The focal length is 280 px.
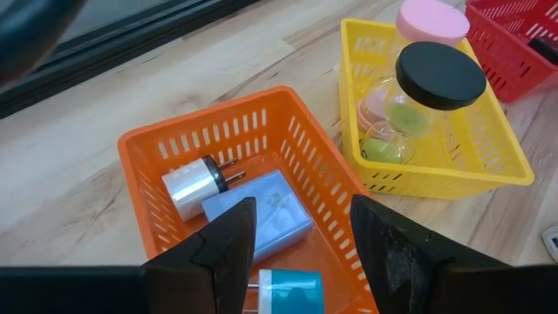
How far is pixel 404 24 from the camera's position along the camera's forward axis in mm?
172

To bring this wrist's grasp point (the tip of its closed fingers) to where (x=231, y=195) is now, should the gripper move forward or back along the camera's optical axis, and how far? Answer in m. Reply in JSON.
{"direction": "forward", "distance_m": 0.065}

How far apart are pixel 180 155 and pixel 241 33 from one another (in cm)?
18.9

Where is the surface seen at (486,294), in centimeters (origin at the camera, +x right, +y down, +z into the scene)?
(3.4, 2.2, 4.6)

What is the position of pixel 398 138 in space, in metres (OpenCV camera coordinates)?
(0.077, -0.014, 0.185)

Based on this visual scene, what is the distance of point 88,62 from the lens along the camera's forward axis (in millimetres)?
249

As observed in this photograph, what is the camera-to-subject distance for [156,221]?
0.482 feet

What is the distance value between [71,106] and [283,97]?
0.608 feet

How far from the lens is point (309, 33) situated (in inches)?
12.84

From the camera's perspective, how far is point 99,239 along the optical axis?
0.598 feet

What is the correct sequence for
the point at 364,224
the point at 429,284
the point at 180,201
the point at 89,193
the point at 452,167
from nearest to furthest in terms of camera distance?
1. the point at 429,284
2. the point at 364,224
3. the point at 180,201
4. the point at 89,193
5. the point at 452,167

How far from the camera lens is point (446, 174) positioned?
0.549ft

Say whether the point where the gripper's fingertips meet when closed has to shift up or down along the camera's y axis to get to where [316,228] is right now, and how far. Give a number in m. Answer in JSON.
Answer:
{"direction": "down", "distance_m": 0.029}

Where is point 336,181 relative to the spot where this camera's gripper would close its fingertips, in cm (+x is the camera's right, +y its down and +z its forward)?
(2.4, -0.6, 6.0)

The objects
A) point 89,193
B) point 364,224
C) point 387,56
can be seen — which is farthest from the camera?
point 387,56

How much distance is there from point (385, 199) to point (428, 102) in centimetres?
9.6

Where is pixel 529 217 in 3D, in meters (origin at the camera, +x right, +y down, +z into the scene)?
(0.197, 0.046, 0.221)

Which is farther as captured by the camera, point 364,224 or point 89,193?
point 89,193

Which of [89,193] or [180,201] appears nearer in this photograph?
[180,201]

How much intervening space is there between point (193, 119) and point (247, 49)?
6.23 inches

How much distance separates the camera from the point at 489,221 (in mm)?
217

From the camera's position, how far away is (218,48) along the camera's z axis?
0.30 metres

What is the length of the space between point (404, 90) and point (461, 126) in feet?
0.37

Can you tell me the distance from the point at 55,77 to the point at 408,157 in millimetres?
291

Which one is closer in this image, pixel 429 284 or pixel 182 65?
pixel 429 284

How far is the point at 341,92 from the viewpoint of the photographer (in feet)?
0.83

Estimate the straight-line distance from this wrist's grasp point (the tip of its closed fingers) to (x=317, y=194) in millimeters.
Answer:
84
